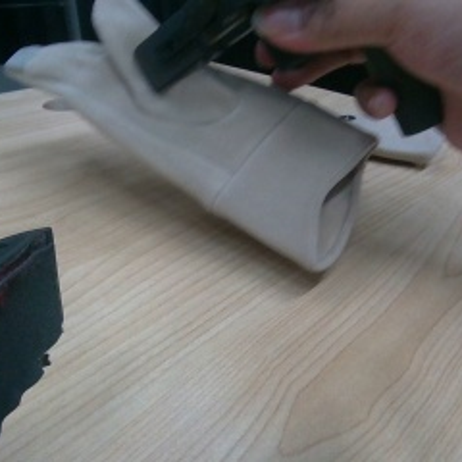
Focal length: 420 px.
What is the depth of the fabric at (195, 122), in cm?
21.9
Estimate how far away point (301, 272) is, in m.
0.210
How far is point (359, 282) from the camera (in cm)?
20.4
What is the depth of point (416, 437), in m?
0.137
